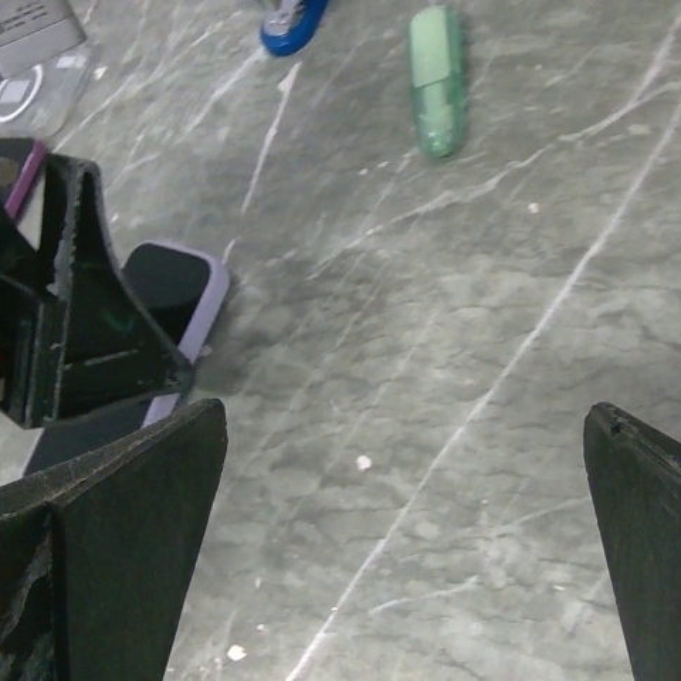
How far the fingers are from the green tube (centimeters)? 22.5
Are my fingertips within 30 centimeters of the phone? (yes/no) yes
